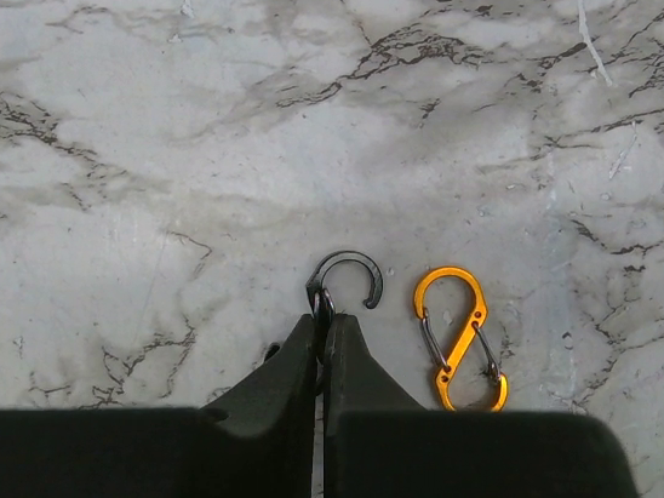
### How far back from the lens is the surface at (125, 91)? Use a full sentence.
The distance between the lens and the surface at (125, 91) is 154 millimetres.

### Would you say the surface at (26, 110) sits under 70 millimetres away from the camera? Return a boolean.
False

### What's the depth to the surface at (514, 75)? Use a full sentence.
The surface at (514, 75) lies at roughly 152 millimetres from the camera.

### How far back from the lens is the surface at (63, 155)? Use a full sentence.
Looking through the camera, the surface at (63, 155) is about 154 millimetres away.

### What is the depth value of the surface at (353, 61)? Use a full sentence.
The surface at (353, 61) sits 153 millimetres from the camera.

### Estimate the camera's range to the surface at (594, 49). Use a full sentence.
The surface at (594, 49) is at a depth of 151 millimetres.

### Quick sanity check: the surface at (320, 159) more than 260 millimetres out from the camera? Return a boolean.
False

